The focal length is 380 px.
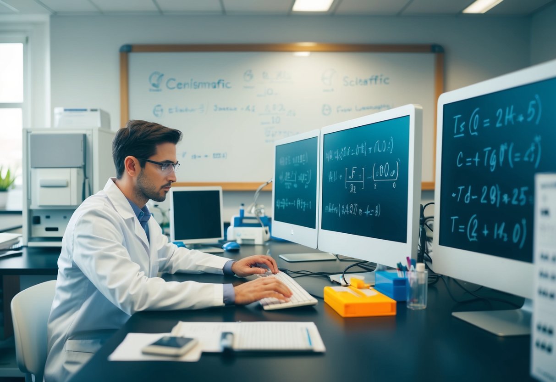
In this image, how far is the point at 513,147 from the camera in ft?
2.54

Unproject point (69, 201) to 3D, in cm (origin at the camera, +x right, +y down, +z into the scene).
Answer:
(-115, 6, 209)

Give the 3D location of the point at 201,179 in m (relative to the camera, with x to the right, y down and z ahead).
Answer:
(-0.63, -0.09, 3.17)

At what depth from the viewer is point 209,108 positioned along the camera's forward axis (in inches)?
124

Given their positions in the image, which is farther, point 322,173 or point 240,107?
point 240,107

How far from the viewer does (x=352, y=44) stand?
316 centimetres

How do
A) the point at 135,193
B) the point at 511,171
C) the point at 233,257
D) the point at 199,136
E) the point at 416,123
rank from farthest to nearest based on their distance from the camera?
the point at 199,136 → the point at 233,257 → the point at 135,193 → the point at 416,123 → the point at 511,171

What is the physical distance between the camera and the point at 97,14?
3111 mm

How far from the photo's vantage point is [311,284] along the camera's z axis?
1208mm

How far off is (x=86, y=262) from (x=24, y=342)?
0.96 ft

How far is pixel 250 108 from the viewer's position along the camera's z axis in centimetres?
316

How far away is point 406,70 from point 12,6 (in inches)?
126

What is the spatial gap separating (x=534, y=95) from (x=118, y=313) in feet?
4.02

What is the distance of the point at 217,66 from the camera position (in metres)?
3.13

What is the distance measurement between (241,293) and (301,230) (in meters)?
0.61

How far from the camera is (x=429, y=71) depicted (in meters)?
3.19

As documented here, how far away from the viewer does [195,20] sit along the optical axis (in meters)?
3.13

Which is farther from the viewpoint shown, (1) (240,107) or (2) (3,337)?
(1) (240,107)

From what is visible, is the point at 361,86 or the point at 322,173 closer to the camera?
the point at 322,173

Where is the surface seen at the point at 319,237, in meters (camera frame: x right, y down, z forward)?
(0.16, 0.17, 1.42)

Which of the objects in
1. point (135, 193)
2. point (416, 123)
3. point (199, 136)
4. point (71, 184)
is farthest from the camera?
point (199, 136)

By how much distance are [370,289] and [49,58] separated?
10.9 ft

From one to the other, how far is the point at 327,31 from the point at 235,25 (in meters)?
0.76
